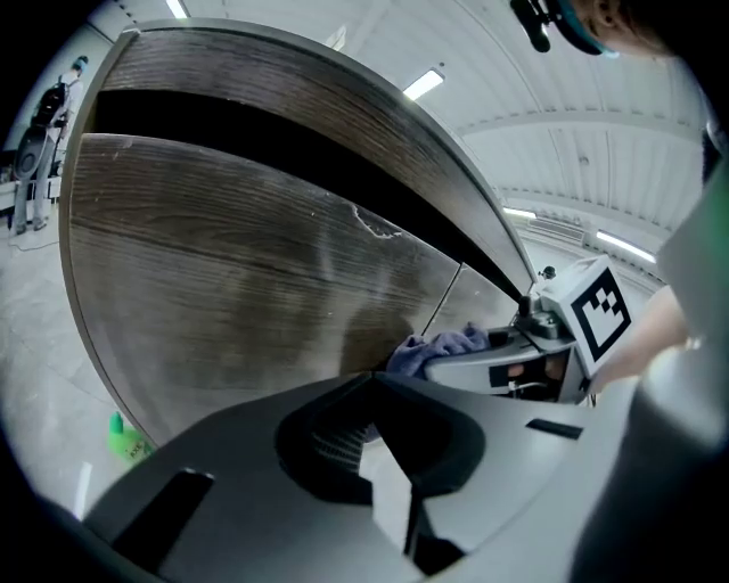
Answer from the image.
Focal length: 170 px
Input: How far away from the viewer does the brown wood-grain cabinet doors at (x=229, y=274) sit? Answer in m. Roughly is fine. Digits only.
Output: 0.10
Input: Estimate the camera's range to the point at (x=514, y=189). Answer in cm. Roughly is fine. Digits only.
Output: 258
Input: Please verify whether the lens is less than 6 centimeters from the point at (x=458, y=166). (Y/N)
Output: N
